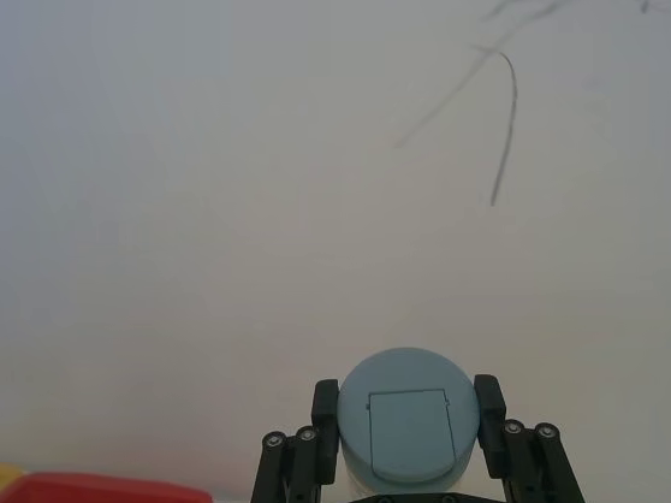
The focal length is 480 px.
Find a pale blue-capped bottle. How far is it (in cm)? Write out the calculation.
Position in the image: (402, 415)
Edges: (337, 419), (479, 419)
Size in the image = 479 − 337 = 142 px
Real size ≈ 4.4 cm
Distance = focal length × real size / size in the image = 480 × 4.4 / 142 = 14.9 cm
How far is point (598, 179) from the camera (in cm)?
35.2
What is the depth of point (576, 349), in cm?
39.1
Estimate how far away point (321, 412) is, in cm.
15.1
